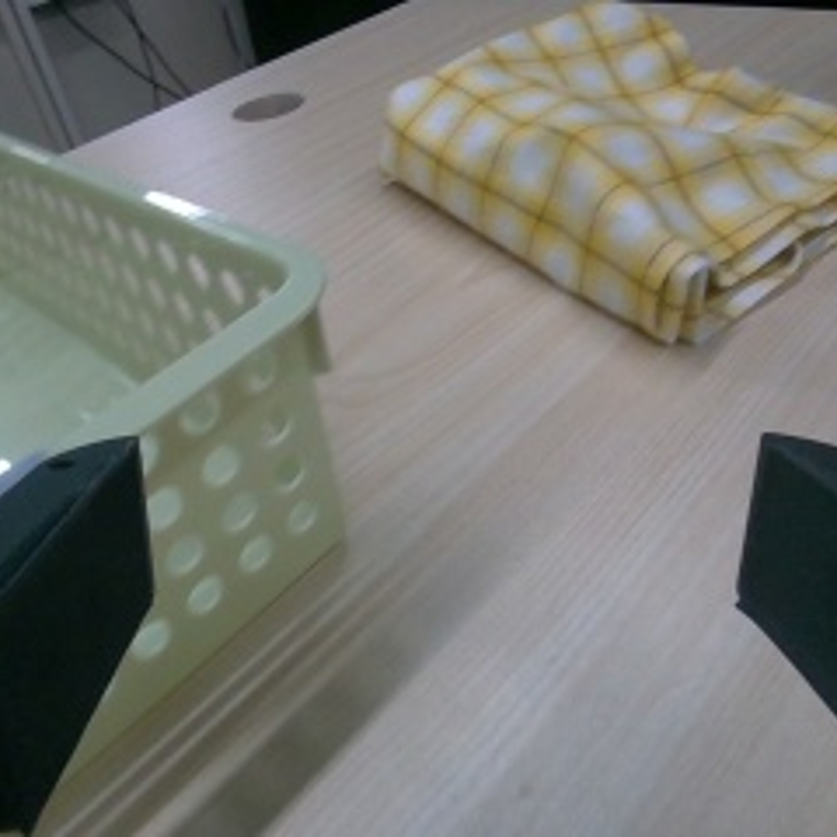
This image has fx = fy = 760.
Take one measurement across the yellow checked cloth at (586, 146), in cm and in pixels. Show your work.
Actual span: about 17.7 cm
Edges: (426, 77), (823, 249)
Span in pixels = sqrt((823 - 426)^2 + (249 - 77)^2) = 433 px
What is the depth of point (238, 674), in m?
0.18
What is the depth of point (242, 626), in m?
0.19
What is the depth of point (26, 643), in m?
0.07
